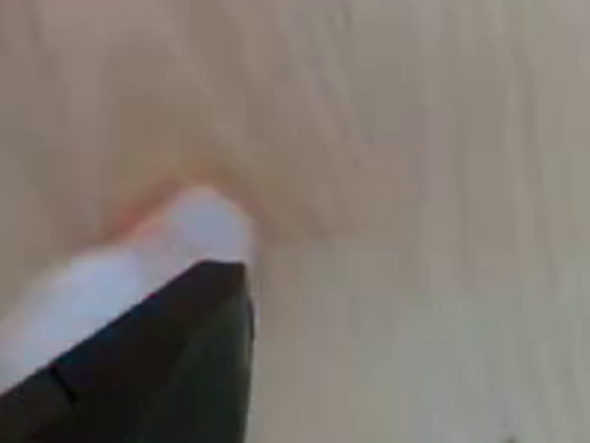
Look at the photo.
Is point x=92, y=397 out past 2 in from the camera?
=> Yes.
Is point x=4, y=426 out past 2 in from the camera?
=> Yes.
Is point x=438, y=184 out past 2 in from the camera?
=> Yes.
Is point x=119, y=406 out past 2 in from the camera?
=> Yes.
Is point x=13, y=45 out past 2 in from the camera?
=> Yes.
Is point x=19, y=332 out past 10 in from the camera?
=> No.
